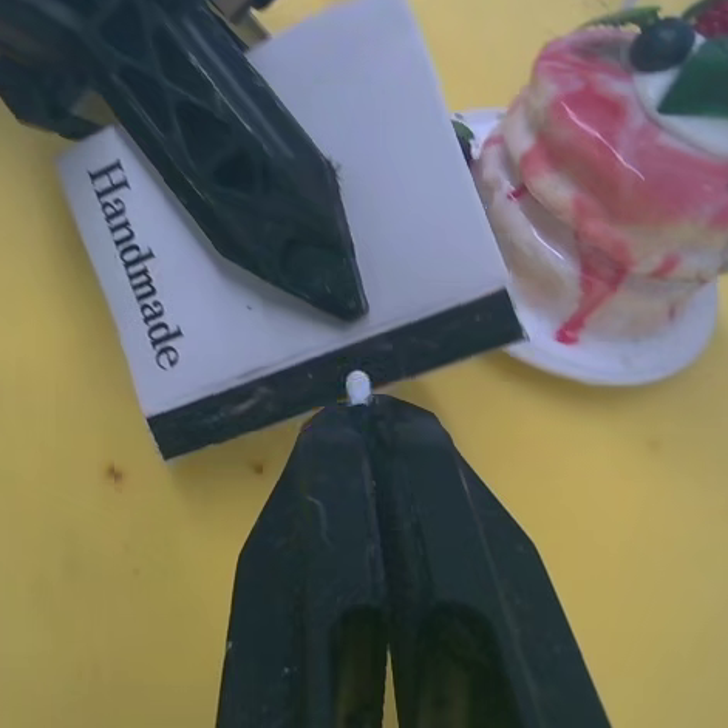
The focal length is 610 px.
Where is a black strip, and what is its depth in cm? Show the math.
Position in the image: (483, 325)
Edges: (157, 443), (514, 313)
Span in the image = √((514 - 157)² + (443 - 313)²) = 380 px
Actual span ≈ 7.8 cm
Depth = focal length · actual span / span in the image = 610 · 7.8 / 380 = 12.5 cm
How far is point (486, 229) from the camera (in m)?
0.114
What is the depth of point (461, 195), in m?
0.114
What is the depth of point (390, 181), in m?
0.115
